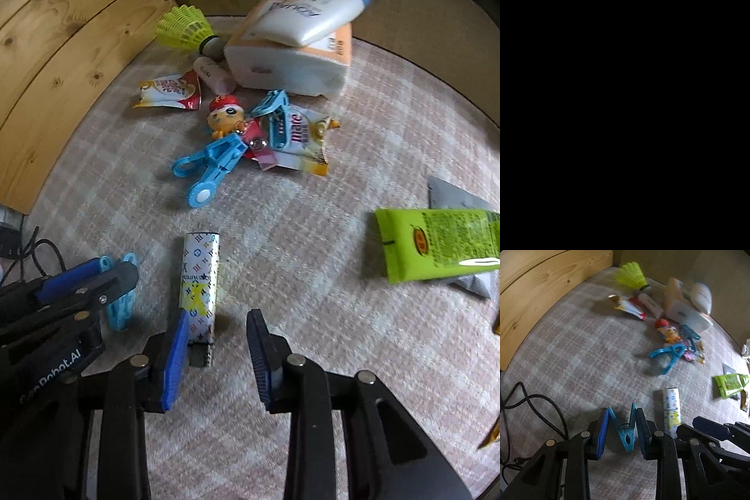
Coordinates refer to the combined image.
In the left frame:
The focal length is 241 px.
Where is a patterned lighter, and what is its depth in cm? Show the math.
Location: (199, 285)
Edges: (194, 365), (202, 232)
Apparent span = √((202 - 194)² + (365 - 232)²) = 133 px
True span ≈ 8.0 cm
Distance from the camera = focal length · true span / apparent span = 241 · 8.0 / 133 = 14.5 cm
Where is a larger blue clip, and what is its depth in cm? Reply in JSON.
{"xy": [211, 167], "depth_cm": 13.7}
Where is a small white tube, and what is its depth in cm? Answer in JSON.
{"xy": [213, 76], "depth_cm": 15.3}
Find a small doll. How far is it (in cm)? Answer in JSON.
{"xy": [228, 113], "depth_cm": 13.8}
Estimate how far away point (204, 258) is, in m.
0.141
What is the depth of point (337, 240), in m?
0.127
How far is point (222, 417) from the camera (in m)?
0.130
